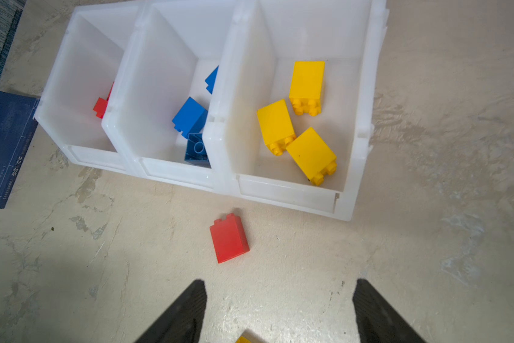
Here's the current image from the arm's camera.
Q: how much do i slide the jaws over and up or down so they're lined up on the yellow brick at 314,158
No need to be exact.
A: Needs 35 millimetres right and 16 millimetres up to point at the yellow brick at 314,158.
Q: gripper cam: up or down to line up with the container at 100,27?
A: Up from the camera's view.
Q: What's the horizontal offset of the container at 100,27 from the tool tip in this view? No need to be exact.
A: That's 233 millimetres left.
Q: If I'm looking through this camera, how far away is the blue lego at 189,120? No need to be exact.
A: It's 256 millimetres away.
Q: Along the approach direction, how far is the container at 100,27 past the fingertips? No need to be exact.
A: Approximately 265 millimetres.
